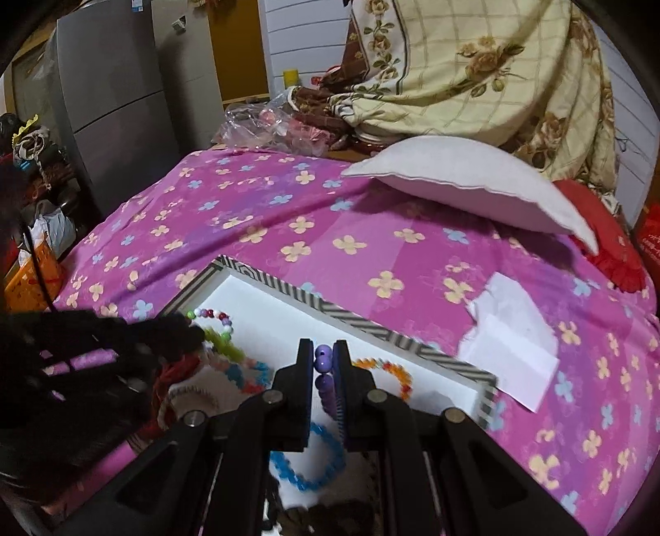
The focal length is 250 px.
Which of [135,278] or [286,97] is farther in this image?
[286,97]

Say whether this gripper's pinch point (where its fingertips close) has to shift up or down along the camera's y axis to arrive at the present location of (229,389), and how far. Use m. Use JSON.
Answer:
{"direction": "down", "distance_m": 0.066}

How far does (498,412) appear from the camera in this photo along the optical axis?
169 mm

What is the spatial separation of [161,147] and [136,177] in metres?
0.215

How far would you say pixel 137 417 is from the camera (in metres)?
0.064

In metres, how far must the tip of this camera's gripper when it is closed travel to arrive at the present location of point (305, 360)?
0.027

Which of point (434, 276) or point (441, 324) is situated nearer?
point (441, 324)

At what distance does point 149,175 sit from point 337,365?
1427mm

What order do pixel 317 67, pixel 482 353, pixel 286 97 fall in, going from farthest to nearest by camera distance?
pixel 317 67 → pixel 286 97 → pixel 482 353

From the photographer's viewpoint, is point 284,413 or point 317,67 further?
point 317,67

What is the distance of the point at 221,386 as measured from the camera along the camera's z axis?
0.712 feet

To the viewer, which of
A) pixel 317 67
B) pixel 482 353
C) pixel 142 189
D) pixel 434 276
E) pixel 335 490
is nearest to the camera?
pixel 335 490

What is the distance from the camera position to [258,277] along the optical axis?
0.279 metres

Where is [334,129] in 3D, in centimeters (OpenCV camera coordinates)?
(4.9, -45.6, 65.4)

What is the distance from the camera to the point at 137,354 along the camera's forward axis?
0.093 metres

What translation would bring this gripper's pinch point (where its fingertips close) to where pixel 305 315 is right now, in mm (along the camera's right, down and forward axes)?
(-15, -1, 139)

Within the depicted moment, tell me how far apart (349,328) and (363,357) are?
32 mm

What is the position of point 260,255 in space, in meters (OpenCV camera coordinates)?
(-0.080, -0.037, 0.346)

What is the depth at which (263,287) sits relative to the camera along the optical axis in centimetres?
28.6

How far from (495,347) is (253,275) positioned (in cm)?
27.6

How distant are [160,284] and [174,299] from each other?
9.8 cm

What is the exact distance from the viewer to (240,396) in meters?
0.210

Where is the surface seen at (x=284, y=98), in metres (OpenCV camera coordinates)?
(-0.116, -0.627, 0.691)

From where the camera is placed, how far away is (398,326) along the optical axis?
25.5cm

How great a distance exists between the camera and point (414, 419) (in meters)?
0.066

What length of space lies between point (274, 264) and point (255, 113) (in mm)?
692

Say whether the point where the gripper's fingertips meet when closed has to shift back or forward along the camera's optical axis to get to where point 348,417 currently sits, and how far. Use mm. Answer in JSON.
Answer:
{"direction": "back", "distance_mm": 55}
